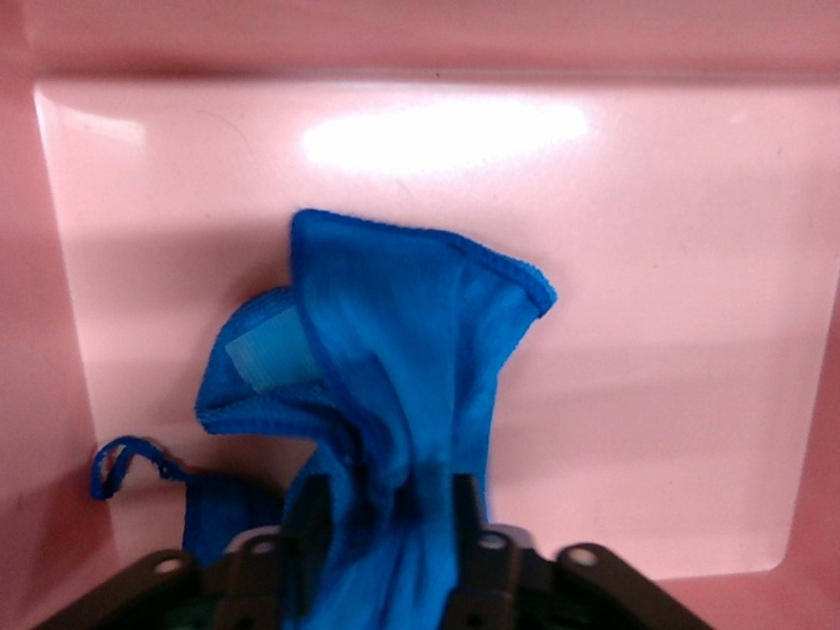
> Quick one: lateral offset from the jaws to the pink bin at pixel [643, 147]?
Right: 92 millimeters.
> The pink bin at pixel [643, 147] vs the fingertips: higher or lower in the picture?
Higher.
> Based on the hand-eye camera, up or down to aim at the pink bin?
Up.
